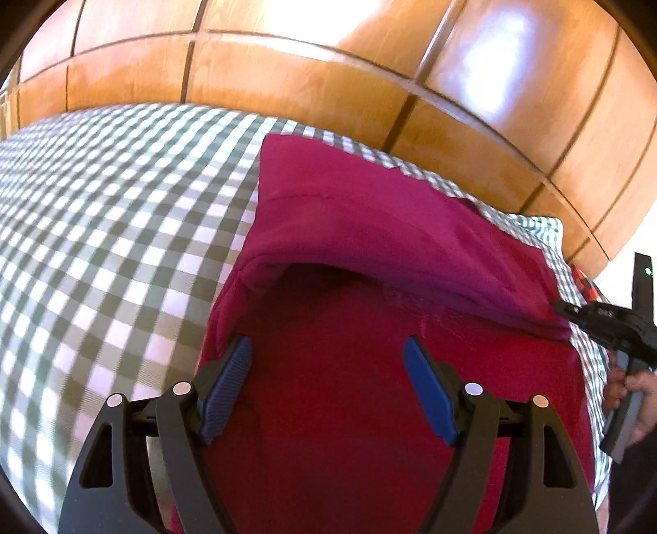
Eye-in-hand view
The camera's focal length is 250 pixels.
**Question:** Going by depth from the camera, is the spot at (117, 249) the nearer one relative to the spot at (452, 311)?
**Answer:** yes

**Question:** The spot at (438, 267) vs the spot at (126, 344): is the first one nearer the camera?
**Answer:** no

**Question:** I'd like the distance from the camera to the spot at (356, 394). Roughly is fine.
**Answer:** The spot at (356, 394) sits about 12 cm away.

